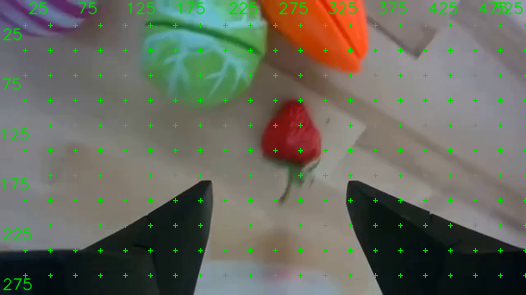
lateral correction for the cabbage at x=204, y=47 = left
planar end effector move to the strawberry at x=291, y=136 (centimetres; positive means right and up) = (0.5, 1.2)
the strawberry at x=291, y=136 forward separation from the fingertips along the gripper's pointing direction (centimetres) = 3.8
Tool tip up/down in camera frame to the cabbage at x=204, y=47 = up
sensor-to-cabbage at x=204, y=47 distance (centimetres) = 9.3
